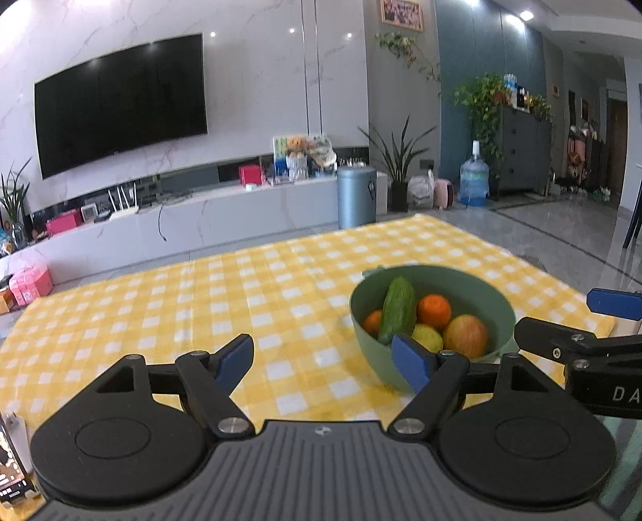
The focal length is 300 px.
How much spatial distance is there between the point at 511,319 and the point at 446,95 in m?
2.674

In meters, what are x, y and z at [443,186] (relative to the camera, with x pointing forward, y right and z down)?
(2.198, 0.964, -0.662)

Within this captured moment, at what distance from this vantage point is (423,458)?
0.161 feet

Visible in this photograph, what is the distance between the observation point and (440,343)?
0.303 metres

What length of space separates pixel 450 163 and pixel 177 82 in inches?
92.69

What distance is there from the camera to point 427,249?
0.634 meters

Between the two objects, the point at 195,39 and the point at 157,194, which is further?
the point at 157,194

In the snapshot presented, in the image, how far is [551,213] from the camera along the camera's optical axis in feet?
7.526

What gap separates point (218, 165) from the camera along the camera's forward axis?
1.847 meters

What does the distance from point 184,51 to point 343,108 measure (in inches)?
47.00

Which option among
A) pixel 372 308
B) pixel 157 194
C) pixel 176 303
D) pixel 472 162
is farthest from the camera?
pixel 472 162

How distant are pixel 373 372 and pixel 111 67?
6.846 ft

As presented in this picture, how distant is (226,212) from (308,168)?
663mm

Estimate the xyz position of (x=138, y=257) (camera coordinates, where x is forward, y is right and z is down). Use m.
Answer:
(1.582, -1.126, -0.067)

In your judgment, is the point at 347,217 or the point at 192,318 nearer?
the point at 192,318

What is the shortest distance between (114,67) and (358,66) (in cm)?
170.3

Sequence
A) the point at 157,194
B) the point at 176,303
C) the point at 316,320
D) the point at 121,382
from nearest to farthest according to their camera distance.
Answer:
the point at 121,382 → the point at 316,320 → the point at 176,303 → the point at 157,194

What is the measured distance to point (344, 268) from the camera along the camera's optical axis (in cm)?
57.7

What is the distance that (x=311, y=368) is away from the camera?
348mm

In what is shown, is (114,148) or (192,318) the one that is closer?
(192,318)

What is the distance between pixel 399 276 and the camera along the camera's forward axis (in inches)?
15.77

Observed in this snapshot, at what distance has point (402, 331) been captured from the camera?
26.7 cm

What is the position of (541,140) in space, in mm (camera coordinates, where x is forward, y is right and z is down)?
(2510, 2512, -1467)
